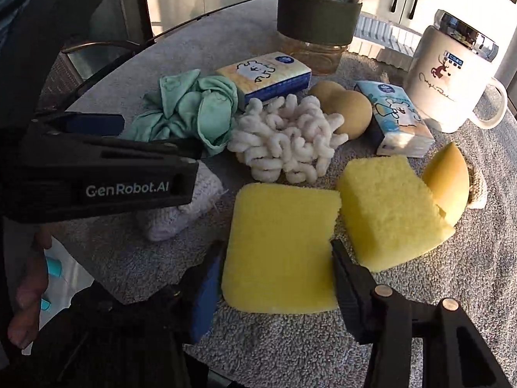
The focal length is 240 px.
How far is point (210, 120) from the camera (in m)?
0.14
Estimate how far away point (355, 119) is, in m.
0.16
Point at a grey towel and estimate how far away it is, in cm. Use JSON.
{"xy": [272, 361], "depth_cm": 9.4}
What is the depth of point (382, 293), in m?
0.07
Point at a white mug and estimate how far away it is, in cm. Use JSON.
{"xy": [448, 77], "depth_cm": 16.3}
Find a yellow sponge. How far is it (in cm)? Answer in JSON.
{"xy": [278, 268], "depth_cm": 10.3}
